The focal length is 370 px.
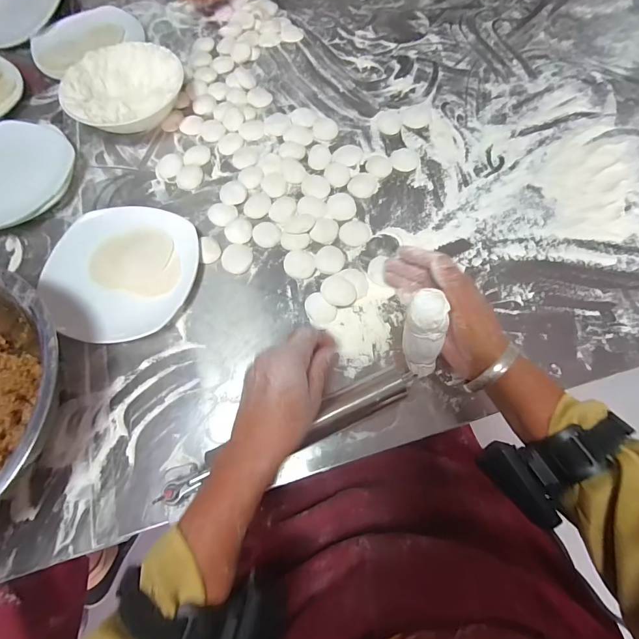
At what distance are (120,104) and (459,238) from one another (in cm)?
51.4

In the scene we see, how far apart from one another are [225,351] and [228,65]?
1.598 ft

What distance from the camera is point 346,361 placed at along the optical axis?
0.408 metres

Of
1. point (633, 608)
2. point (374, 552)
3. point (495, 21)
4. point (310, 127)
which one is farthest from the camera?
point (495, 21)

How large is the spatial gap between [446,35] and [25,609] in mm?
1033

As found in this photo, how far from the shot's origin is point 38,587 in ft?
1.531

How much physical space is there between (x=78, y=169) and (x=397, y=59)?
0.531 m

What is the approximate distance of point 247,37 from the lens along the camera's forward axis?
620mm

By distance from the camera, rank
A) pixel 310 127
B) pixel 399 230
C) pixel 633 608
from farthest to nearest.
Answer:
pixel 310 127 > pixel 399 230 > pixel 633 608

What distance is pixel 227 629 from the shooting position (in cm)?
25.4

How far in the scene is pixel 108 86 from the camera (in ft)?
1.776

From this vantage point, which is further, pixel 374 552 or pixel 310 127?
pixel 310 127

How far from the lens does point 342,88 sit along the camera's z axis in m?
0.582

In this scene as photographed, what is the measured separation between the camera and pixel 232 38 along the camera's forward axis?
61.7cm

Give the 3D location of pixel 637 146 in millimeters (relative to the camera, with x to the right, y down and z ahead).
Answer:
(453, -247, 518)

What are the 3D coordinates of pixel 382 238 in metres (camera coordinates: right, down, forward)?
(0.081, -0.103, 0.468)

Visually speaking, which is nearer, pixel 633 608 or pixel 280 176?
pixel 633 608

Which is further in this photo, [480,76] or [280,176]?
[480,76]

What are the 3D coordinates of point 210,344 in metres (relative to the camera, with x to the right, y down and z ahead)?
(-0.125, 0.028, 0.423)

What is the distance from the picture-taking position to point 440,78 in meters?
0.589

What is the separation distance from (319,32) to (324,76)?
0.117 m

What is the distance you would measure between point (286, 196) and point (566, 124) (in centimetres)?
43.2

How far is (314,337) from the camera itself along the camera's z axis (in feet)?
1.078
